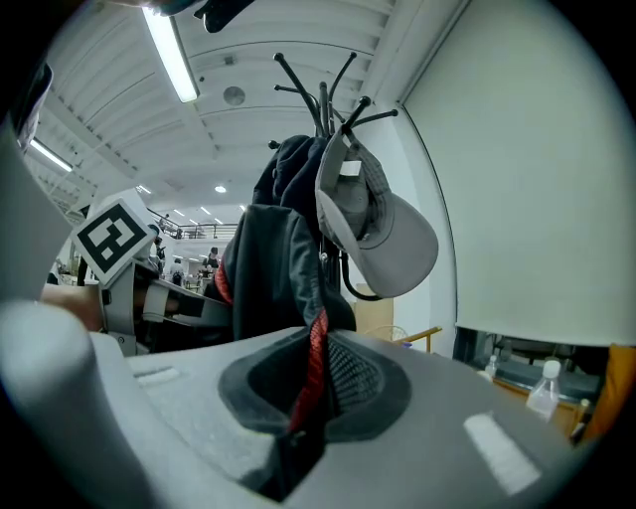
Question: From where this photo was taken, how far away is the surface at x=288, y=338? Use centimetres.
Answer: Its depth is about 8.4 centimetres.

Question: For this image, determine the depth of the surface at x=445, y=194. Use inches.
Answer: It's about 29.3 inches away.

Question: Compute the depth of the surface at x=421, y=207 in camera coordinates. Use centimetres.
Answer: I'd estimate 74.5 centimetres.

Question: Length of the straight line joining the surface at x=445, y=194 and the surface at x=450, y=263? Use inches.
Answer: Straight line: 17.2 inches.

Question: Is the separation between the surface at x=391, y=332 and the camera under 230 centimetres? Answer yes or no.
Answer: Yes.

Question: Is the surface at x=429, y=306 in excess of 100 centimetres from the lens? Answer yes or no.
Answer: No.

